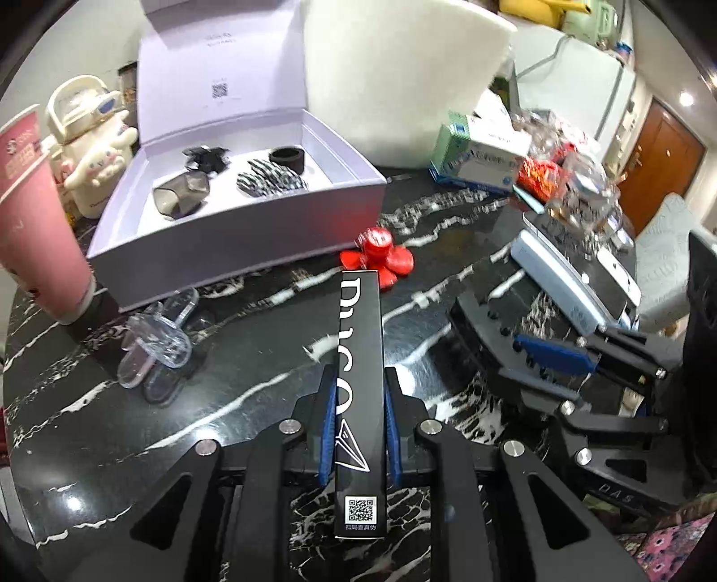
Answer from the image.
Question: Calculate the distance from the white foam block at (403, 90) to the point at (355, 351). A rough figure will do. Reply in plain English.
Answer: roughly 30 cm

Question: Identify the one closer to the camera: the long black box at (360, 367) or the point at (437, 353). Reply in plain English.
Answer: The closer one is the long black box at (360, 367).

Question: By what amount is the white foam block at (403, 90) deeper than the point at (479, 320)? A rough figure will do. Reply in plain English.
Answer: 10 cm, approximately.

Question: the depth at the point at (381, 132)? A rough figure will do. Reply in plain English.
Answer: It's 29 cm away.

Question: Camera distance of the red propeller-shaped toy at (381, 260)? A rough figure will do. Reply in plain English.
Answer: Looks like 20 cm.

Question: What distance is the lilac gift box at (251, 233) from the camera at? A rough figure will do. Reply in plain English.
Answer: About 17 cm.

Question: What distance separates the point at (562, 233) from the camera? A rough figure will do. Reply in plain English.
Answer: It's 23 cm away.

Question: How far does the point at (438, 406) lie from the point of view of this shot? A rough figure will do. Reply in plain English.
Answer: 15 cm or so.

